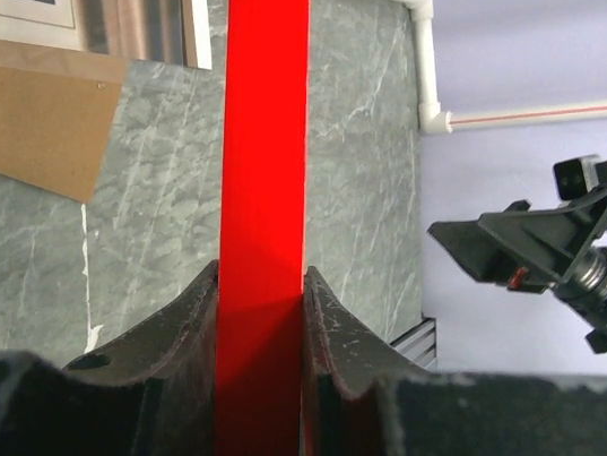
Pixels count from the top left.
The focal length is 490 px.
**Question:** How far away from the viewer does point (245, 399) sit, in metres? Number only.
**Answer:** 0.113

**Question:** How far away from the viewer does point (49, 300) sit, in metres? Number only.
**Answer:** 0.283

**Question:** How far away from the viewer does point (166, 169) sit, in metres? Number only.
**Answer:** 0.354

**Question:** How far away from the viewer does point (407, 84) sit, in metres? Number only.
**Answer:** 0.737

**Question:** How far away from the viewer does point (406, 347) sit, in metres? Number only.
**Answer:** 0.753

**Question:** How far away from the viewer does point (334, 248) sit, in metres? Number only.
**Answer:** 0.565

